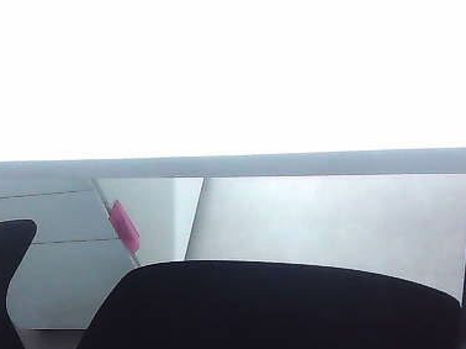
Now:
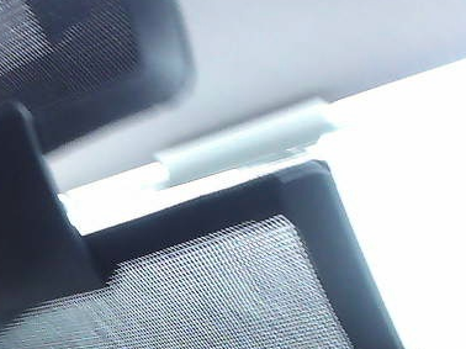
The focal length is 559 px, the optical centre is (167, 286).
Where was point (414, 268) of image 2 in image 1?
[412, 44]
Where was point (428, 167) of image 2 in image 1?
out of view
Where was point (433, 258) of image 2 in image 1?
[436, 33]
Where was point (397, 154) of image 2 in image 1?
out of view
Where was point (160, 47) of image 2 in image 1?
out of view
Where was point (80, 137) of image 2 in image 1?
out of view
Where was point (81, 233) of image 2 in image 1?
out of view
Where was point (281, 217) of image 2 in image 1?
out of view
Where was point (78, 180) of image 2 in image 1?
out of view
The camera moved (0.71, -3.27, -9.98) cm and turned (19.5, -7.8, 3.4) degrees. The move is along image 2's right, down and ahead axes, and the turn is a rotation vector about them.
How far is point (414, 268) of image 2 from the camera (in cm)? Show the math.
In image 1: (412, 44)
Lens distortion: small
With the camera's turn undone = (412, 44) rotated by (-19.5, 7.8, -3.4) degrees = (473, 224)
Parallax in x = 473 − 414 = 59 px
Pixels from centre = 473 − 167 = 306 px
Depth = (focal length × move right − pixels from centre × move ahead) / parallax = (559 × 0.71 − 306 × (-9.98)) / 59 = (396.89 − (-3053.88)) / 59 = 3450.77 / 59 = 58.5 cm
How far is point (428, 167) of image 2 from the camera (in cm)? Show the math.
In image 1: out of view, so can't triangulate
Estimated depth ≈ 75.4 cm
